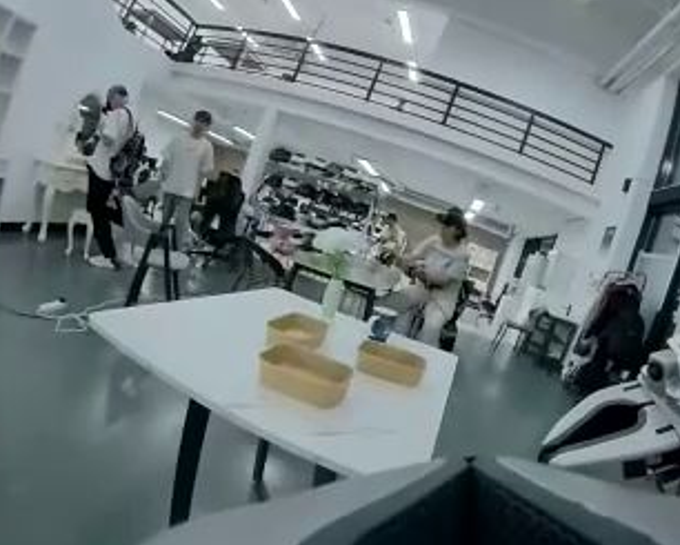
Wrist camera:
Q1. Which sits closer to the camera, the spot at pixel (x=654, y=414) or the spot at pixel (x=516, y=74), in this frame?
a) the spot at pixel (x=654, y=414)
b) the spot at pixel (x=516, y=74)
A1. a

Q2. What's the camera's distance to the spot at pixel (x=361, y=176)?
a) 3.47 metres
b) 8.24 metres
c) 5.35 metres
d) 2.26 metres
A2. c

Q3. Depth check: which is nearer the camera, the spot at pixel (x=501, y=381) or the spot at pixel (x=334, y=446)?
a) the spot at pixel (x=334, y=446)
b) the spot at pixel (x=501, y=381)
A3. a

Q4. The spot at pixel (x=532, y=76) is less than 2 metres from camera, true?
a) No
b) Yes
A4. a

